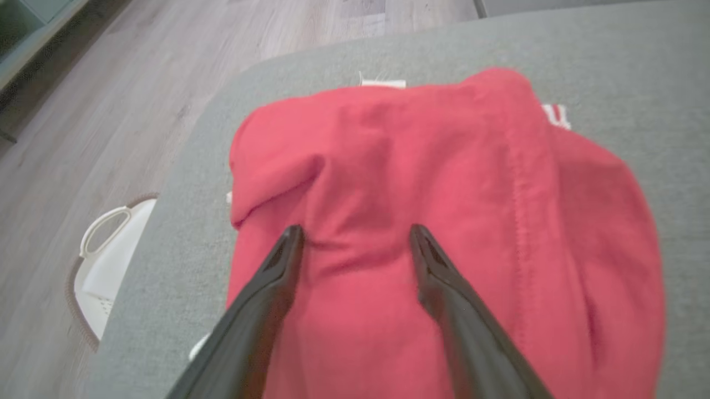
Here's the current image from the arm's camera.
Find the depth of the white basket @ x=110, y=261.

about 548 mm

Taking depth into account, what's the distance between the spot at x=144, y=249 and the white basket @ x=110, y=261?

about 504 mm

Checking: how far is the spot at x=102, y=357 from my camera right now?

about 167 mm

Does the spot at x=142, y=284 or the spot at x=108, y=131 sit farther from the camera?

the spot at x=108, y=131

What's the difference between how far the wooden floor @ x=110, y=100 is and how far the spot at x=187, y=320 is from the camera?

about 861 mm

